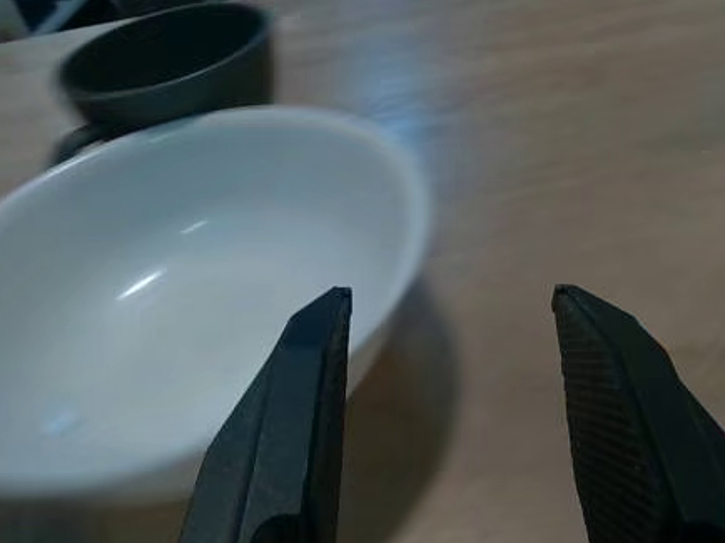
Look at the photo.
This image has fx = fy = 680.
Operator: Does the spot at (660, 39) lie beyond 60cm of the camera? Return a boolean.
Robot: false
Operator: the depth at the spot at (111, 279)?
Robot: around 23.8cm
Operator: What's the additional depth of the spot at (460, 87) compared with the spot at (363, 149)?
Robot: around 13.4cm
Operator: Give the depth of the spot at (403, 538) relative to the camera.
Robot: around 16.8cm
